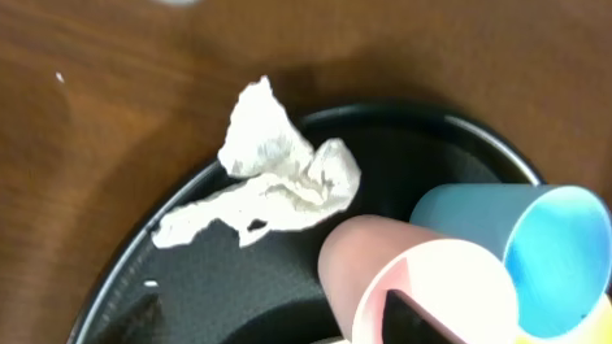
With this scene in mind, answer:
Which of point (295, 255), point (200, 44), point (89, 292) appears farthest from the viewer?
point (295, 255)

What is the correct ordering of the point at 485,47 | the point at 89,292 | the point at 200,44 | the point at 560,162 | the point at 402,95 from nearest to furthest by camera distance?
the point at 89,292
the point at 200,44
the point at 402,95
the point at 485,47
the point at 560,162

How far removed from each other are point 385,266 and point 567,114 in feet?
0.808

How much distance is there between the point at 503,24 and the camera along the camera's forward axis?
30.8 centimetres

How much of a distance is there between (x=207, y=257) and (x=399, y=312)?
6.55 inches

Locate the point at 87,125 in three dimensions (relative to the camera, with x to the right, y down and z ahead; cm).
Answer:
(-11.0, -2.3, 20.4)

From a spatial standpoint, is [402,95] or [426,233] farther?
[402,95]

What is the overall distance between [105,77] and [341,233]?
0.151m

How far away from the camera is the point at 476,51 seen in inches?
11.79

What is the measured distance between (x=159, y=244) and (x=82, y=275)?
0.158 ft

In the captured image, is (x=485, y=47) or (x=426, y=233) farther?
(x=485, y=47)

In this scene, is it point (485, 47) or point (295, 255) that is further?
point (485, 47)

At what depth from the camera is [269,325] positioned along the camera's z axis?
0.250 metres

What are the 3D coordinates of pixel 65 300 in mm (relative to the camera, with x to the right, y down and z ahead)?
(-122, 65, 206)

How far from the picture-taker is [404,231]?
212mm

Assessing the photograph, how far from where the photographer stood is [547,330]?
0.743 feet

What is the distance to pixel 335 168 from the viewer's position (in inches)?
8.75

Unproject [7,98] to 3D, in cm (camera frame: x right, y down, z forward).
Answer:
(-14.1, -3.5, 18.9)

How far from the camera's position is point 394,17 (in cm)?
27.1

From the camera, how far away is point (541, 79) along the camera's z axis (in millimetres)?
327

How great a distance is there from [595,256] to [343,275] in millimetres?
138

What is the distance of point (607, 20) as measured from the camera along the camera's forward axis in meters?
0.352

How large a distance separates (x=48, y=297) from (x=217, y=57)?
15.2cm
